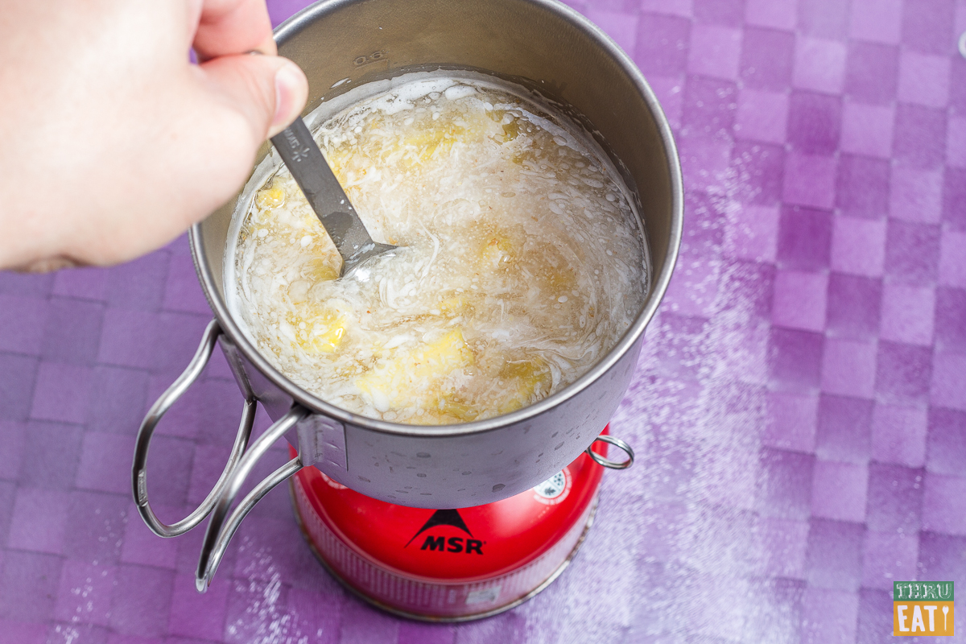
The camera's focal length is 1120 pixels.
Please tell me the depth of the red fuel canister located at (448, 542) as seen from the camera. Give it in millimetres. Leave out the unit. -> 334
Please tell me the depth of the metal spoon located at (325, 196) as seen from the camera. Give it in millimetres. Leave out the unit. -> 273
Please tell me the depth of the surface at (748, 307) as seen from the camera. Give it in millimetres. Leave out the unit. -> 419
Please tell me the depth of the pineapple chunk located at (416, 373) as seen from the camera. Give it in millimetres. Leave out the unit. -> 279
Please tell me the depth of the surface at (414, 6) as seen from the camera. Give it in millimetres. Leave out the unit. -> 284
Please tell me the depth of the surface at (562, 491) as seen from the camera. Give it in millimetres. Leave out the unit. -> 346
